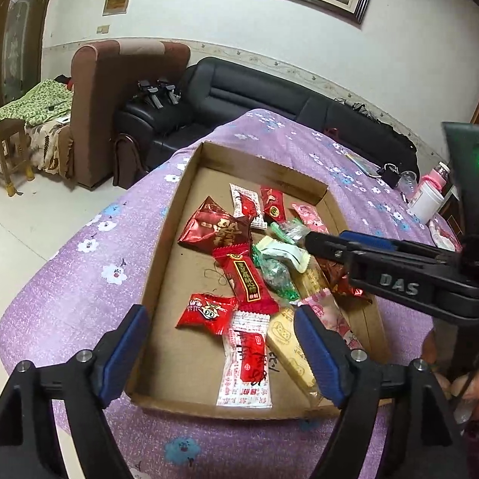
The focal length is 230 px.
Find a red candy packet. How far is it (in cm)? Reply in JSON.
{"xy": [210, 312], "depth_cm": 15.2}
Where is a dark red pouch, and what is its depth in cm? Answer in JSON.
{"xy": [212, 226], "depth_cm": 20.6}
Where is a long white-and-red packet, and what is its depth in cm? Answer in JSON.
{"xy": [246, 365], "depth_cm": 13.4}
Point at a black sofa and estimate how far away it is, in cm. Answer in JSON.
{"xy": [253, 88], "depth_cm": 129.6}
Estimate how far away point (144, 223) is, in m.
0.222
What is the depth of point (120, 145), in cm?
120.3
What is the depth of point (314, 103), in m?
1.248
